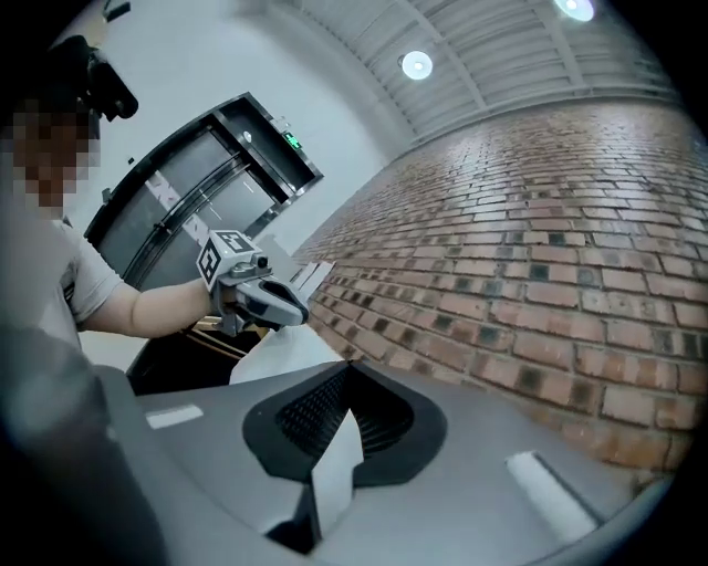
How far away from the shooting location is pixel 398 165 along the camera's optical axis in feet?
7.50

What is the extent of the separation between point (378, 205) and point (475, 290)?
118.4cm

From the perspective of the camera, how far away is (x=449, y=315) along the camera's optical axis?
0.36 m

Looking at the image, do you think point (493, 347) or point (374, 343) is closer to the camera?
point (493, 347)

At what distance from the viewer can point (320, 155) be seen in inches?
93.83

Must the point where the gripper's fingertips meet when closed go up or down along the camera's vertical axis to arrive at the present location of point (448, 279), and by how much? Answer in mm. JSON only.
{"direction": "up", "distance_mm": 54}

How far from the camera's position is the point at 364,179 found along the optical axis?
291.5 cm

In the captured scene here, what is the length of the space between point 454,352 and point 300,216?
99.91 inches

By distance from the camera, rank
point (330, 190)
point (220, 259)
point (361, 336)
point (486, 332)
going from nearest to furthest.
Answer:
point (220, 259)
point (486, 332)
point (361, 336)
point (330, 190)

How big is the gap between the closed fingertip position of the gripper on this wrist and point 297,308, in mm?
122

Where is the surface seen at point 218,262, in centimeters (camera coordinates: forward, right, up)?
(18.5, -17.7, 2.3)

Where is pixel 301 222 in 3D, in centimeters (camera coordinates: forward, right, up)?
(237.4, -77.3, 85.5)

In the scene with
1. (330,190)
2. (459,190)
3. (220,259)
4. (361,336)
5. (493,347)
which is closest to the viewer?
(220,259)

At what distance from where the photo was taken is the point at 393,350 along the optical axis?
0.39 metres

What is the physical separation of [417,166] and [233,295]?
2044 millimetres

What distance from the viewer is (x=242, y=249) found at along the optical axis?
22.1cm

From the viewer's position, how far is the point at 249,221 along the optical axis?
2.10m

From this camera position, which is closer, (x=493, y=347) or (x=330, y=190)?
(x=493, y=347)

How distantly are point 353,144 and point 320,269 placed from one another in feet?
9.83

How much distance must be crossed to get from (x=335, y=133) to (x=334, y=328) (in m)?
3.44

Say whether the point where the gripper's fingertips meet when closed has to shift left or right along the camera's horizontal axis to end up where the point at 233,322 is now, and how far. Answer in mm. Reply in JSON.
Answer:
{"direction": "left", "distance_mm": 179}

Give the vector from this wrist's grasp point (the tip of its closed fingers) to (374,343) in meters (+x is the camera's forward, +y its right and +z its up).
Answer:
(0.333, 0.066, -0.122)

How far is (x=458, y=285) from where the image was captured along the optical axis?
389 mm

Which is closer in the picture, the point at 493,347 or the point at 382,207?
the point at 493,347

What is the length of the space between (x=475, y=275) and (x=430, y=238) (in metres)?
0.27

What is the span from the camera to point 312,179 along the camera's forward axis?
2352mm

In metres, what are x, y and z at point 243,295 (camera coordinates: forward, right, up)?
(0.202, -0.147, -0.022)
